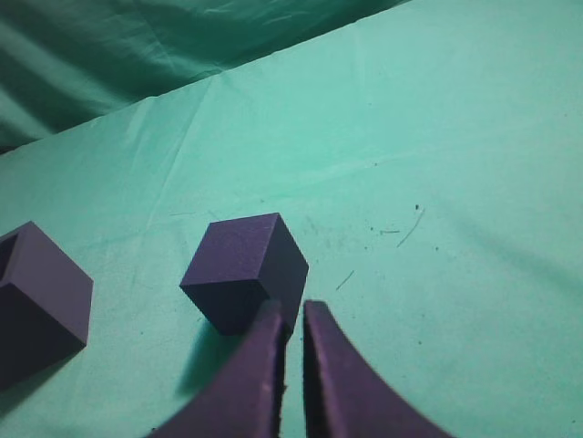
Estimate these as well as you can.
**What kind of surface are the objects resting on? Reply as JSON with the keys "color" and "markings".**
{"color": "green", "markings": "a few small dark marks"}

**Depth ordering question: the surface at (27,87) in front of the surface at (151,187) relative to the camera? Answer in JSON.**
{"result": false}

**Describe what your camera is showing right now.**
Two dark purple blocks sit on a green surface with a few small dark marks, and a blurry dark purple shape rises from the bottom edge of the view.

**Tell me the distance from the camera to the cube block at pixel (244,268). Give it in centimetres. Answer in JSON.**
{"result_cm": 25.8}

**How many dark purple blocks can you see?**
I can see two dark purple blocks.

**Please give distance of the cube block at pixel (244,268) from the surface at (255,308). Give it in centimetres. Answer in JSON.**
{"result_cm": 2.8}

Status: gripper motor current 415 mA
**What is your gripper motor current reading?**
My gripper motor current is 415 mA.

